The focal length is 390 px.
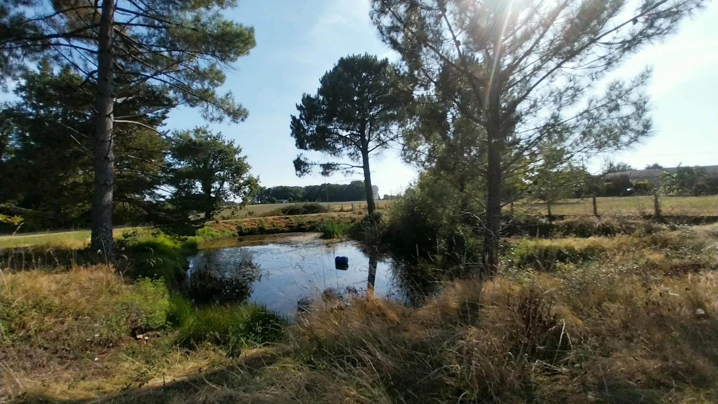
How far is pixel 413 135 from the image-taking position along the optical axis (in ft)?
20.2

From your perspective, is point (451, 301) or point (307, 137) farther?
point (307, 137)

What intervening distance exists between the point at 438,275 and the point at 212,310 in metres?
4.36

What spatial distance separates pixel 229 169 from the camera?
25.5m

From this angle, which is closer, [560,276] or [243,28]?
[560,276]

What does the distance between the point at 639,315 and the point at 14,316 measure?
6.68 meters

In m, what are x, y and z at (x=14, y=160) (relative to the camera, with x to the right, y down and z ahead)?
(-7.81, -0.93, 8.77)

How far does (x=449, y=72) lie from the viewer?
18.6ft

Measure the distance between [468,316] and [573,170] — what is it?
3248 mm

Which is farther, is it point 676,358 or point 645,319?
point 645,319

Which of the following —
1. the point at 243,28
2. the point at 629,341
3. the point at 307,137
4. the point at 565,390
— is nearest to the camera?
the point at 565,390

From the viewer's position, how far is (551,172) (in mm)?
5602

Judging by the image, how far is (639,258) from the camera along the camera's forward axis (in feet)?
20.5

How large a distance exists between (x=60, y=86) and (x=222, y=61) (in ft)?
12.3

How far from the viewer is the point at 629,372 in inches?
105

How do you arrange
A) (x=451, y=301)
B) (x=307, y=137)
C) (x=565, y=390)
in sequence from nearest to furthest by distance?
(x=565, y=390) → (x=451, y=301) → (x=307, y=137)

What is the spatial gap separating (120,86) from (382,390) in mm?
8720

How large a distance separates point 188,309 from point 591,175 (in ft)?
23.0

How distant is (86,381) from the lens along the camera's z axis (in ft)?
12.0

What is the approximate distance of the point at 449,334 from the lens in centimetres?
336

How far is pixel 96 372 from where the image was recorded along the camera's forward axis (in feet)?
13.1

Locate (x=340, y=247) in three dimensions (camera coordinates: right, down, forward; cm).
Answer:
(-85, 211, 1781)

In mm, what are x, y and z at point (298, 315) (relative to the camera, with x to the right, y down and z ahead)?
(-752, 1418, 4836)
